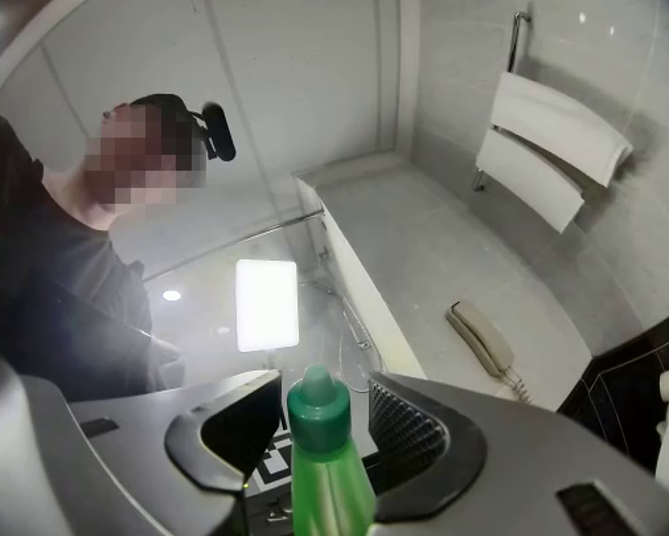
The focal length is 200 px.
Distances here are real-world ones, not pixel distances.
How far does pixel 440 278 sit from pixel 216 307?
5.053 feet

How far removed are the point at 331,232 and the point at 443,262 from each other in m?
0.512

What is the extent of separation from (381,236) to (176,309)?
5.158 ft

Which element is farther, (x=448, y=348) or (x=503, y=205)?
(x=503, y=205)

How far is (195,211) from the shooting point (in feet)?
2.847

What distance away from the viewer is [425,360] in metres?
0.468

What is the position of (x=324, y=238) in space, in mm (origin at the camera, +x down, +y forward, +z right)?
(-172, 1175, -58)

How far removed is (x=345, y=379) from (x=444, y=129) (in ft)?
4.127

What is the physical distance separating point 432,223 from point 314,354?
86.1 cm

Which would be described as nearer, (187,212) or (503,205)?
(503,205)

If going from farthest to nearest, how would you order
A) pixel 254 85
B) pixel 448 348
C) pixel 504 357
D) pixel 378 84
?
1. pixel 378 84
2. pixel 254 85
3. pixel 448 348
4. pixel 504 357

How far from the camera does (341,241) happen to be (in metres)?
0.800

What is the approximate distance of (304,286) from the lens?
1.296 meters

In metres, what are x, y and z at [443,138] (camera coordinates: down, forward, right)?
(-0.579, 0.748, 0.493)

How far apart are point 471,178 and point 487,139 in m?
0.223

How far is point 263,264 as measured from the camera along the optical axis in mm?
908

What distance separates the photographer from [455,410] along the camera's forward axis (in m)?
0.053

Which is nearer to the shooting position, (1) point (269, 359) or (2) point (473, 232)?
(2) point (473, 232)

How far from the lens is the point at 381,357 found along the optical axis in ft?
2.804

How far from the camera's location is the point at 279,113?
697 mm

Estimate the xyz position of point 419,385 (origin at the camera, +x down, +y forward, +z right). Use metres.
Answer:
(0.050, 0.076, 0.037)

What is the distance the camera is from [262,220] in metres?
1.083

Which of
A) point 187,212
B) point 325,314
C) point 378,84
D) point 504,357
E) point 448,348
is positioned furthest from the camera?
point 325,314
